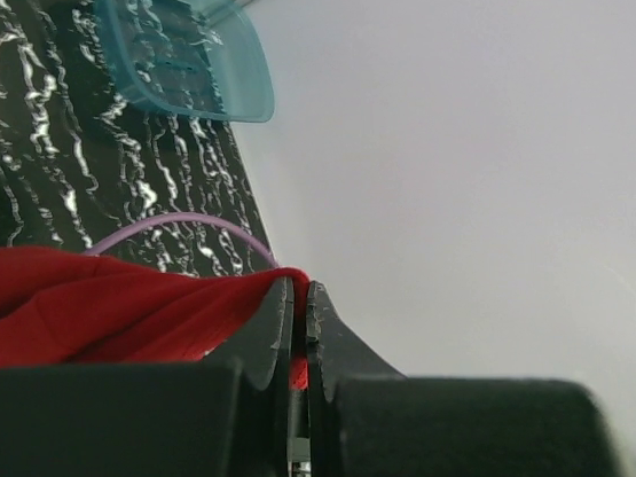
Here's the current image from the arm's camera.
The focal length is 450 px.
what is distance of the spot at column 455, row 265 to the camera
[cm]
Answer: Approximately 80.5cm.
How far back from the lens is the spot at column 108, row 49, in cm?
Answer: Approximately 64.0cm.
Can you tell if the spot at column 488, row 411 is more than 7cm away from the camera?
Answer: No.
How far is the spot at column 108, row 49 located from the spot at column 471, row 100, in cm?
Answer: Approximately 57.1cm.
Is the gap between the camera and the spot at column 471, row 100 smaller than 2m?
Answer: Yes.
